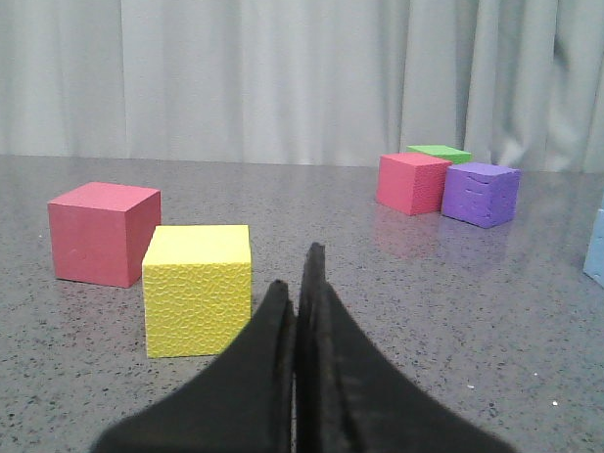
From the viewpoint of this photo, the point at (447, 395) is 26.6 centimeters away.
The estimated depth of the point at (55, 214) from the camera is 35.1 centimeters.
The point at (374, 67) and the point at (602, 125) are 40.5 centimeters apart.
